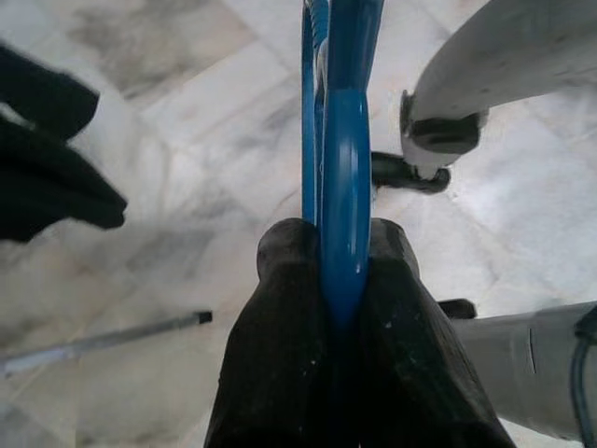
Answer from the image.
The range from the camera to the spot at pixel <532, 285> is 0.729 metres.
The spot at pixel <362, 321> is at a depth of 0.064 metres.
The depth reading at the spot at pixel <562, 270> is 0.732 metres.
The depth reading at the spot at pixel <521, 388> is 0.274 metres.
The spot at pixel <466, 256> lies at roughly 0.737 metres from the camera.
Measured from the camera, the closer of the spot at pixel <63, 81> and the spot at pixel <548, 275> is the spot at pixel <63, 81>.
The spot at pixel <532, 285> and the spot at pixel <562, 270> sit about 0.069 metres from each other.
